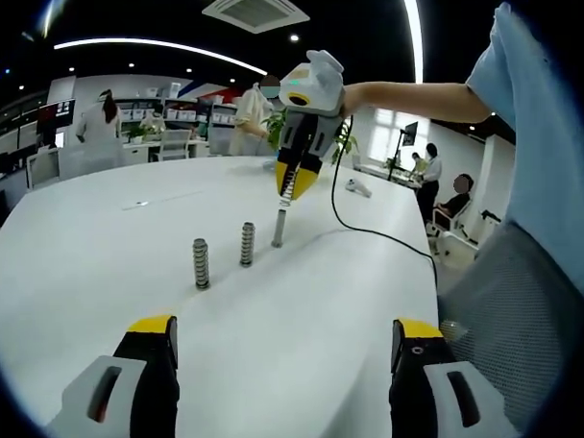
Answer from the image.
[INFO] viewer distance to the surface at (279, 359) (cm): 13.9
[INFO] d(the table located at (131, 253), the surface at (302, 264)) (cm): 24.7
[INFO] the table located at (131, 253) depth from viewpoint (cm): 21.5
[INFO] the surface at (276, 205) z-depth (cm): 49.8
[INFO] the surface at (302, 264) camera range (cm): 28.0
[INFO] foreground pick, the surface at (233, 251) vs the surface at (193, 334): surface at (193, 334)
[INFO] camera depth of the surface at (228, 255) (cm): 26.5
